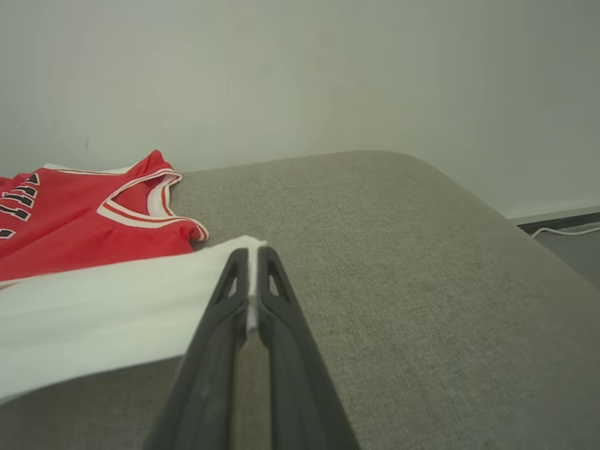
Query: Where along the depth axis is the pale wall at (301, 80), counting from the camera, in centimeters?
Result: About 45.3 cm
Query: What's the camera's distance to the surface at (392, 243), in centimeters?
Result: About 24.5 cm
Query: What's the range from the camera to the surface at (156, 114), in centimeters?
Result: About 43.0 cm
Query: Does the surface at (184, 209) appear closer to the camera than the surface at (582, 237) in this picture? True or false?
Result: True
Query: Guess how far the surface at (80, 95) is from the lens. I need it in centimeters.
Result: About 39.0 cm
